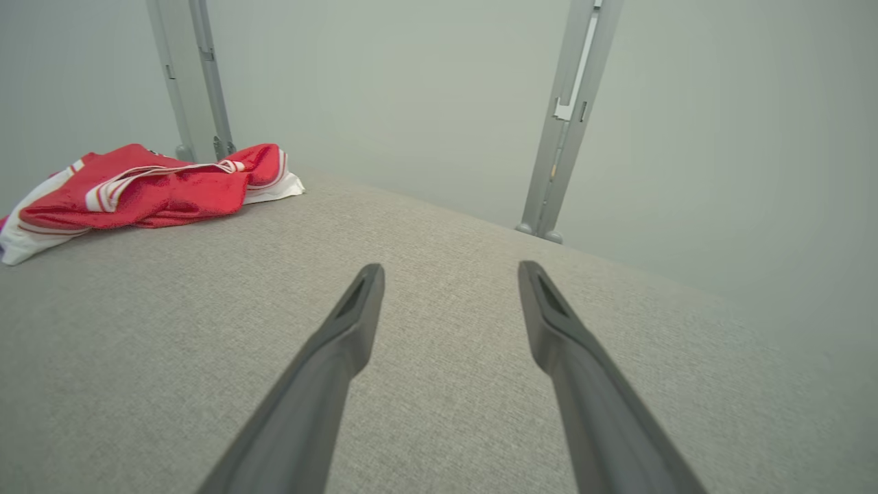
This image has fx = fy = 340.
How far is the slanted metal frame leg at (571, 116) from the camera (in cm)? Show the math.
True span ≈ 7.6 cm
Endpoints: (546, 110), (587, 120)
Span in pixels = √((587 − 546)² + (120 − 110)²) = 42 px
Distance from the camera = focal length × true span ÷ span in pixels = 340 × 7.6 ÷ 42 = 61.5 cm
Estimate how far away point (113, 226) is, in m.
0.35
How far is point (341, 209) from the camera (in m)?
0.44
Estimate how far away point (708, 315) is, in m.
0.33
